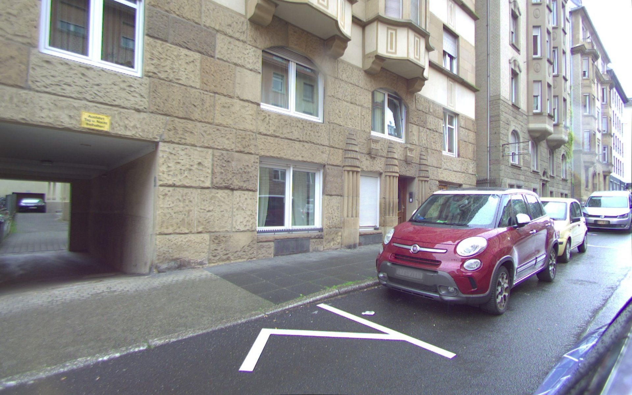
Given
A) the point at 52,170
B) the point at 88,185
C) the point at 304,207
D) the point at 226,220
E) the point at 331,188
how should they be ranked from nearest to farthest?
the point at 226,220 < the point at 331,188 < the point at 304,207 < the point at 52,170 < the point at 88,185

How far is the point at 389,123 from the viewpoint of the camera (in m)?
11.2

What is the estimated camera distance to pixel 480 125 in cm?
1739

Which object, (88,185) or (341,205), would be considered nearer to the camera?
(341,205)

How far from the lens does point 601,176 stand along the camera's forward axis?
34219mm

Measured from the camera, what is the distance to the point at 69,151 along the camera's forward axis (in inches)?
296

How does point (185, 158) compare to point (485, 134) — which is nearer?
point (185, 158)

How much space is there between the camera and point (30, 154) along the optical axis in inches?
315

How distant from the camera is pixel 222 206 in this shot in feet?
21.8

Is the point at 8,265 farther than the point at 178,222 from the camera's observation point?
Yes

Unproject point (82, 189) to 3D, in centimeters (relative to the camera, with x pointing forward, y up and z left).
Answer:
(1274, 15, 895)

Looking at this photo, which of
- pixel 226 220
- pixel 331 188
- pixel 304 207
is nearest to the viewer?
pixel 226 220

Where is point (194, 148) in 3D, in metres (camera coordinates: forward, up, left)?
(6.25, 0.83, 2.26)

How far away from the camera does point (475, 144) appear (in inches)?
569

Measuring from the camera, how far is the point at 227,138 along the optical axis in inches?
264

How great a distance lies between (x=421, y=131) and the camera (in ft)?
38.0

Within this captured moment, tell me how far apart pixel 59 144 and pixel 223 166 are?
129 inches

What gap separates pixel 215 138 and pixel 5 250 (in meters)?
11.4

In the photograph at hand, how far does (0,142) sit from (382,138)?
910 cm

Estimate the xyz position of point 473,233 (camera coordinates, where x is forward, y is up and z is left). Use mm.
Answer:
(4275, -503, -2121)

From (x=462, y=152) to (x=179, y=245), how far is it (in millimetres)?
11779

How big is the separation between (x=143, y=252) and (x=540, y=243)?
7.12m

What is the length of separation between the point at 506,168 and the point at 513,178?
1.11 m
